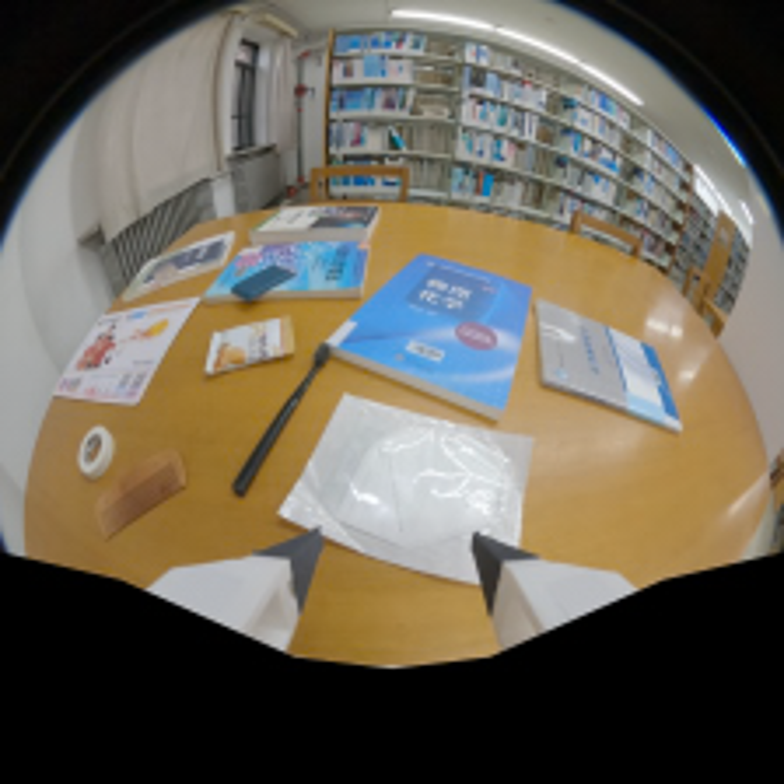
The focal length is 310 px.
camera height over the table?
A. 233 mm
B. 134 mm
A
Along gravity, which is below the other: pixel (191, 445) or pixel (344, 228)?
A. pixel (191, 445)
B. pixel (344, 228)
A
